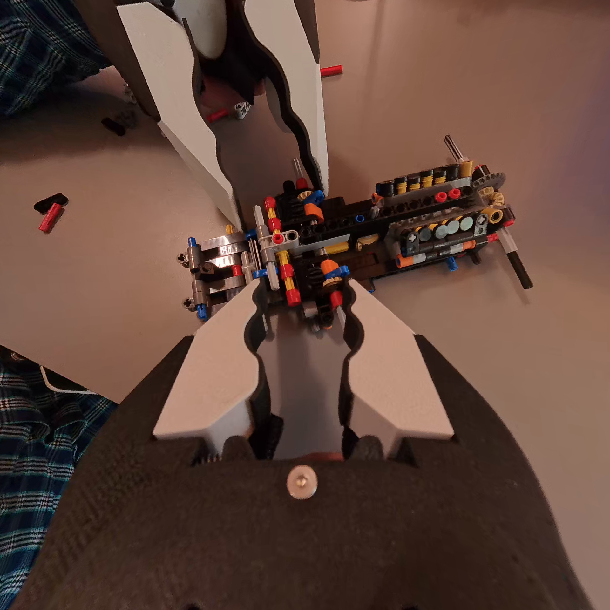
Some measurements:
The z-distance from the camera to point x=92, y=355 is seven inches.
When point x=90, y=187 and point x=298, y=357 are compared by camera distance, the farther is point x=90, y=187.
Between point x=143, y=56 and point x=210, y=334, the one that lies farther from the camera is point x=143, y=56.
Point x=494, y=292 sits six inches from the camera.
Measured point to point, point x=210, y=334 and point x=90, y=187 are eight inches apart.
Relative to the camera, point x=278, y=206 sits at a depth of six inches.
